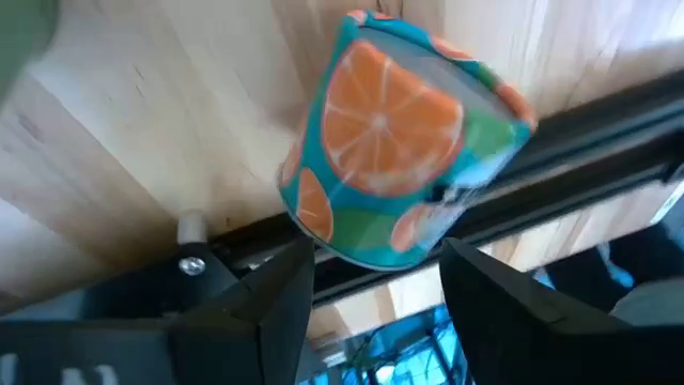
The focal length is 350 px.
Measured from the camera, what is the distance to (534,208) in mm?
196

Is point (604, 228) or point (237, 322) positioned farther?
point (604, 228)

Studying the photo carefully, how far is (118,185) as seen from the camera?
13.0 cm

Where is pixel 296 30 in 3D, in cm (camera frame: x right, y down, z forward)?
(-1.6, -5.2, 10.9)

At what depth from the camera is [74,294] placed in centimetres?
14.9

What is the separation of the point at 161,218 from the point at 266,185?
47 mm

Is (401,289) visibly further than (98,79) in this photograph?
Yes

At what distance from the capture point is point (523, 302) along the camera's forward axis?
0.065 meters

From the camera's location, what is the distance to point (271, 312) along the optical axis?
6.2cm

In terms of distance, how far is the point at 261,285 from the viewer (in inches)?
2.83

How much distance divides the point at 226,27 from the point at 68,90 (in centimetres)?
5.0

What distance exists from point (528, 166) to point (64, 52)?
181mm

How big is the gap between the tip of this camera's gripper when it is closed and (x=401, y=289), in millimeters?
154

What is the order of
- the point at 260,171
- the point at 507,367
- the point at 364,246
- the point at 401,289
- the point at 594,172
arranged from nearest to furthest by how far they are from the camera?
the point at 507,367 → the point at 364,246 → the point at 260,171 → the point at 594,172 → the point at 401,289

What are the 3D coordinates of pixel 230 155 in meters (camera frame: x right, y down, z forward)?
(-0.046, -0.015, 0.135)

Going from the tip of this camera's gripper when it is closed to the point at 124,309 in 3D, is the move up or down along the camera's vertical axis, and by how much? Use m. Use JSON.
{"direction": "down", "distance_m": 0.033}

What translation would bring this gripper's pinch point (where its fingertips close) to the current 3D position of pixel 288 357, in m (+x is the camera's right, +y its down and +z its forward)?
(-0.023, 0.016, -0.036)

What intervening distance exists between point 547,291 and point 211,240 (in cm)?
14.1

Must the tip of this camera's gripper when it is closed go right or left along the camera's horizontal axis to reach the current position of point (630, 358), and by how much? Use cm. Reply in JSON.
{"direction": "right", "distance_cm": 2.5}

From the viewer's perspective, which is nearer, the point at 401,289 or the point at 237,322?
the point at 237,322

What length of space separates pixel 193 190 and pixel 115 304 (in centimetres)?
6.5

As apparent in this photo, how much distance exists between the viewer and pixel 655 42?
0.160 metres

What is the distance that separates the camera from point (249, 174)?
145mm

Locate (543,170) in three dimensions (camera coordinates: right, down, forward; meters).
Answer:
(0.097, -0.012, 0.170)

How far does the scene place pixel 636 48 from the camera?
0.159m

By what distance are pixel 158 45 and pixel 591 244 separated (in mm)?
327

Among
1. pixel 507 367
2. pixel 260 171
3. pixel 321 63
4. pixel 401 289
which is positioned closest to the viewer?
pixel 507 367
